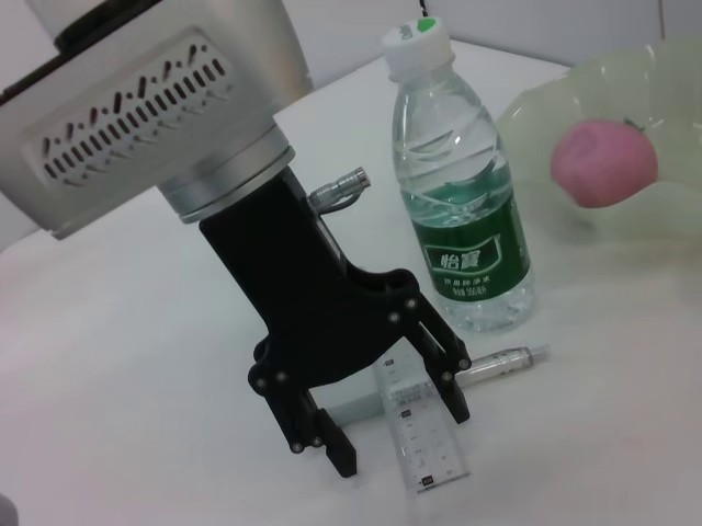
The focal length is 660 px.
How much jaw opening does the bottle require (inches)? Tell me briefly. The bottle: about 2.2 in.
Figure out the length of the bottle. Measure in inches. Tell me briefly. About 7.1 in, I think.
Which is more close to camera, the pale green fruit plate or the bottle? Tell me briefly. The bottle is the nearer one.
